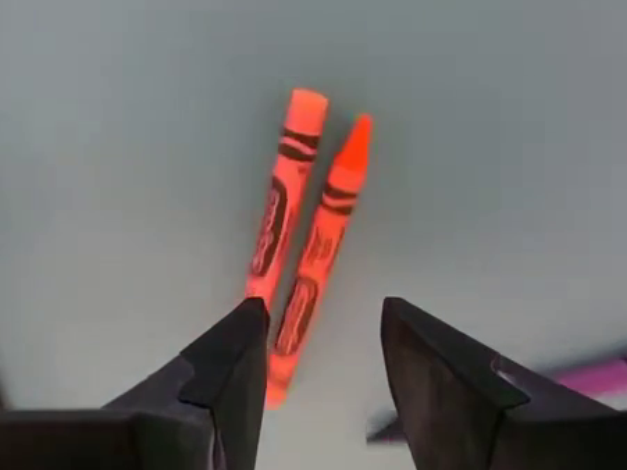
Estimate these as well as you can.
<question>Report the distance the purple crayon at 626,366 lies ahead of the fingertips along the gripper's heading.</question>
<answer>7 mm.</answer>
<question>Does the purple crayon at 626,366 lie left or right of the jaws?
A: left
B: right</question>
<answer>B: right</answer>
